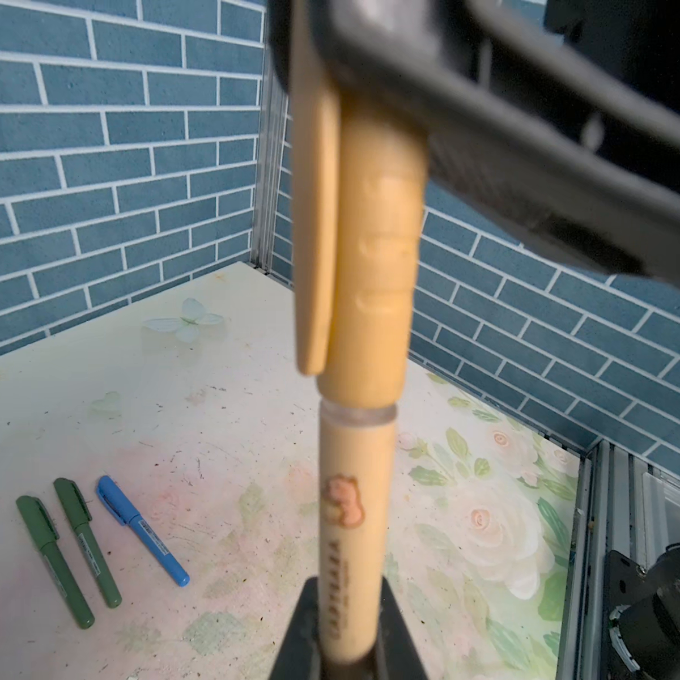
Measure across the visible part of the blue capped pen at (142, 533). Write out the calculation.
True size ≈ 13.6 cm
Opposite edges: (99, 481), (185, 586)
Size in pixels = √((185 − 99)² + (586 − 481)²) = 136 px
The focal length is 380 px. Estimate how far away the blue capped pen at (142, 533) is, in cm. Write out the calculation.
Depth = focal length × true size ÷ size in pixels = 380 × 13.6 ÷ 136 = 38.0 cm
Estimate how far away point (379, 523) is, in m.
0.06
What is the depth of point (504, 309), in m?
0.62
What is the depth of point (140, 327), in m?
0.57
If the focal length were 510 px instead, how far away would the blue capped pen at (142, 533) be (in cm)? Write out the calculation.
Depth = focal length × true size ÷ size in pixels = 510 × 13.6 ÷ 136 = 51.0 cm
